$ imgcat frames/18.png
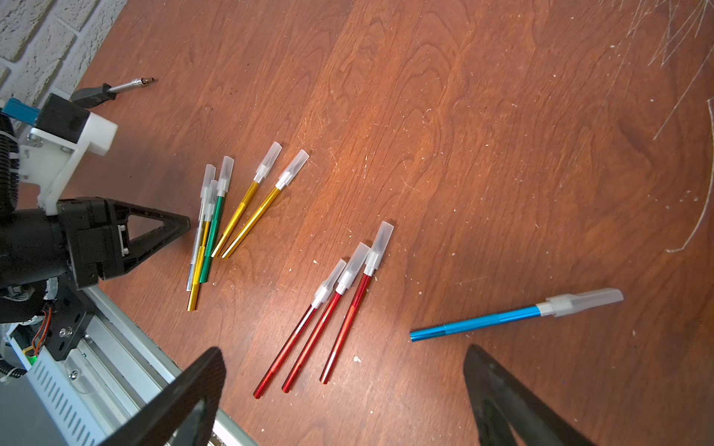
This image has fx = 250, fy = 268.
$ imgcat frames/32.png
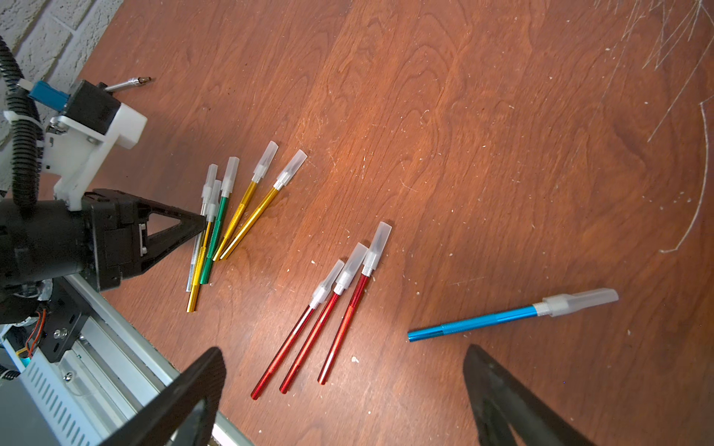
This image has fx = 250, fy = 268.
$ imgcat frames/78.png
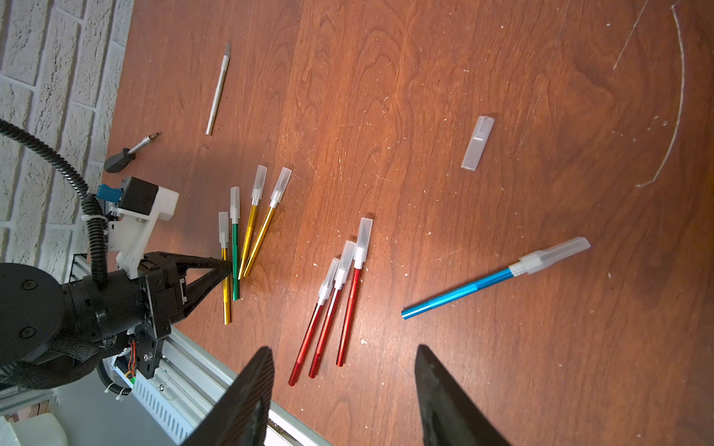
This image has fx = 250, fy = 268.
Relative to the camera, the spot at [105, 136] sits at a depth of 23in.
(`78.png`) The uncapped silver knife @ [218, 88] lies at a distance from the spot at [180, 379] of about 16in.
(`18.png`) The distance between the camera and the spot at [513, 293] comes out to 8in.
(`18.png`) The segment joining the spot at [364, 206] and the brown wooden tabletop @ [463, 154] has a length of 4in.
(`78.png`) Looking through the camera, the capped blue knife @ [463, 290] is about 8in away.
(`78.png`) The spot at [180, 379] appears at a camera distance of 14in.
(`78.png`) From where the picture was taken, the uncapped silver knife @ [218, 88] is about 15in away.
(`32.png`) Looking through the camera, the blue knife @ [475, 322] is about 7in away.
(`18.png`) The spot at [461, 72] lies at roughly 10in from the camera.
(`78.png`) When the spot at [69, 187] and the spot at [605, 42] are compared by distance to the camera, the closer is the spot at [605, 42].
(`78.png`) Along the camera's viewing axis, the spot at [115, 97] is 23in out.
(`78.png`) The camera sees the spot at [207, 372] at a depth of 13in.
